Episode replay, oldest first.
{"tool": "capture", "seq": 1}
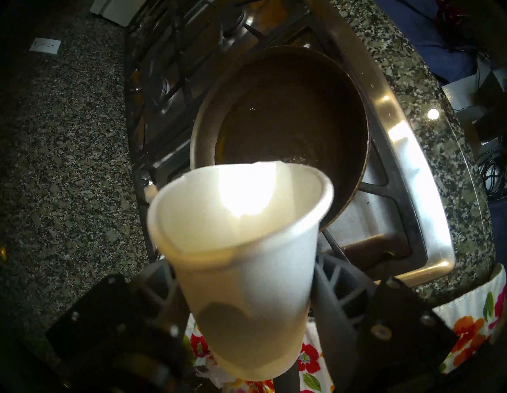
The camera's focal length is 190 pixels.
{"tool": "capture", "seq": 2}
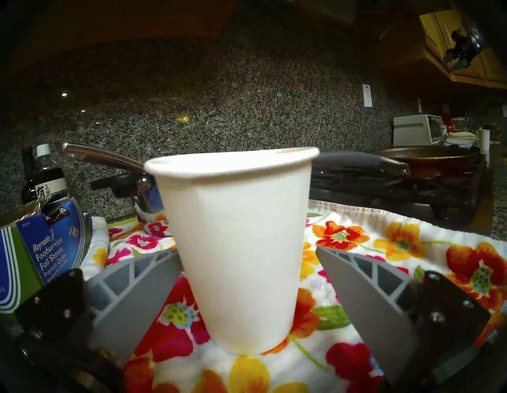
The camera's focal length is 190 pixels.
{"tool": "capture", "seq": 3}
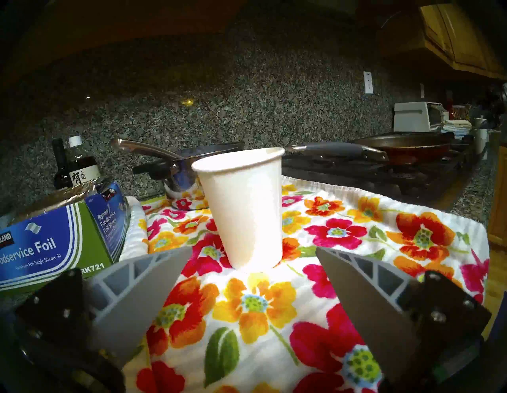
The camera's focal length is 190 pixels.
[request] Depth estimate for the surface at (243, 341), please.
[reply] Roughly 11.6 cm
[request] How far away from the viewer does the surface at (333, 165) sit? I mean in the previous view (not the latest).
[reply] Roughly 23.4 cm
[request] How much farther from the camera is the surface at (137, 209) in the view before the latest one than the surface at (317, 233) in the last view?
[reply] 6.7 cm
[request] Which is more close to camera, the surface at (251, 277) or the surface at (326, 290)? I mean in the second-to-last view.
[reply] The surface at (251, 277)
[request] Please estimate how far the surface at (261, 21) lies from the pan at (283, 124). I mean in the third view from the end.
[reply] Roughly 20.4 cm
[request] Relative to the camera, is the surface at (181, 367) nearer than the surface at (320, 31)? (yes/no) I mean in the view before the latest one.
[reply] Yes
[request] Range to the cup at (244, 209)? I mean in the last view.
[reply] Roughly 15.1 cm
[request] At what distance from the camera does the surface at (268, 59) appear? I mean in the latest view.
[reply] Roughly 63.1 cm
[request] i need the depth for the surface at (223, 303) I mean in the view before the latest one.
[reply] Roughly 7.8 cm
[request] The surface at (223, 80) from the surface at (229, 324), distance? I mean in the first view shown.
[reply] Roughly 24.4 cm
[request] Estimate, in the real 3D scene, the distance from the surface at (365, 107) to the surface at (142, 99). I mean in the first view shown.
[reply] Roughly 49.8 cm
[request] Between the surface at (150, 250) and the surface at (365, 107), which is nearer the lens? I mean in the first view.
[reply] The surface at (365, 107)
